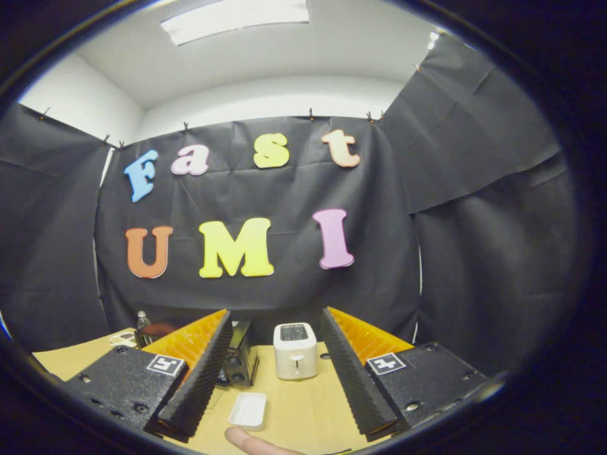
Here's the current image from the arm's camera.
Q: How far from the camera would you say the point at (343, 291) is? Use a full sentence.
A: The point at (343, 291) lies at roughly 0.908 meters from the camera.
Q: please estimate depth for the point at (167, 268)
Tell me briefly.
A: The depth of the point at (167, 268) is 0.817 meters.
Q: Camera distance of the point at (286, 352)? Use a full sentence.
A: As far as I can tell, the point at (286, 352) is 0.459 meters from the camera.
